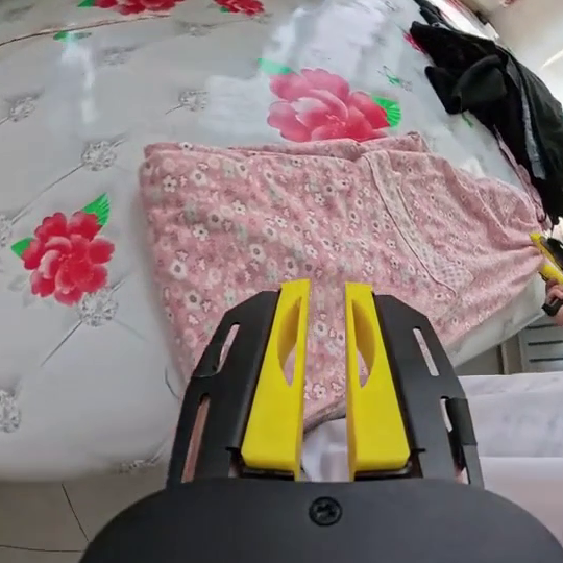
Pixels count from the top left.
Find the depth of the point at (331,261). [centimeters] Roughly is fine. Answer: roughly 31 centimeters
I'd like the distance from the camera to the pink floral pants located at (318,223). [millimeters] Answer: roughly 324 millimeters
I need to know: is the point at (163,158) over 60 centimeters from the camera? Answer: no
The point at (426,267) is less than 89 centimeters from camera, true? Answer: yes
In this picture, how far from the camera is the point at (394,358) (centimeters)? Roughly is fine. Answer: roughly 8 centimeters
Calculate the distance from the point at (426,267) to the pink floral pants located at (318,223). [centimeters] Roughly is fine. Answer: roughly 16 centimeters
